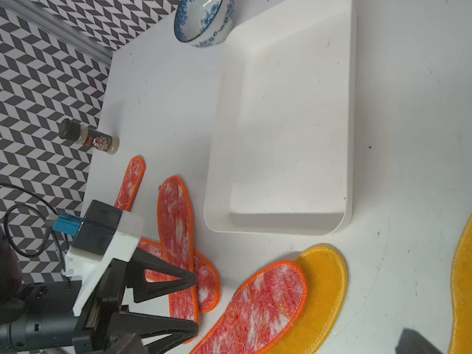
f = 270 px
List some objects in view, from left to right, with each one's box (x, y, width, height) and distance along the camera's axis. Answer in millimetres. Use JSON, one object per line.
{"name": "spice jar", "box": [59, 118, 60, 37], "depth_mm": 537}
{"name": "red insole", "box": [138, 239, 83, 74], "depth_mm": 361}
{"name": "red insole", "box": [157, 176, 42, 147], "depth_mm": 422}

